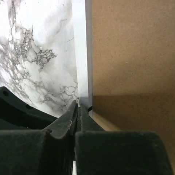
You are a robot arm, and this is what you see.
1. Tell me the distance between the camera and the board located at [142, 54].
approx. 3.4 inches
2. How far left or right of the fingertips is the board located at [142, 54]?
right: 1.6 inches
